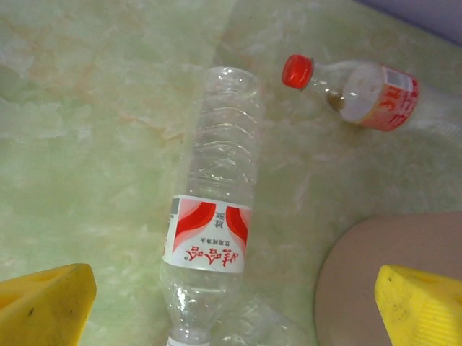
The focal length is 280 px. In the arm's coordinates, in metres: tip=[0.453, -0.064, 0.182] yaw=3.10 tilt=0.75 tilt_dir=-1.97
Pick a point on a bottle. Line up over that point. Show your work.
Bottle: at (204, 252)
Where the gripper would land: (187, 241)
Error right in the picture ≈ 0.011 m
Error up in the picture ≈ -0.008 m
Picture right, in the arm's axes = (cos(yaw), sin(yaw)) = (cos(3.10), sin(3.10)) = (-0.999, 0.042)
Picture up, in the arm's axes = (-sin(yaw), cos(yaw)) = (-0.042, -0.999)
Move = error right · picture right + error up · picture up = 0.011 · (-0.999, 0.042) + (-0.008) · (-0.042, -0.999) = (-0.011, 0.008) m
Goal = tip + move = (0.453, -0.064) + (-0.011, 0.008) = (0.442, -0.056) m
Length of the move = √((-0.011)² + 0.008²) = 0.014 m
Already lined up (within 0.02 m)? 0.014 < 0.02, so yes
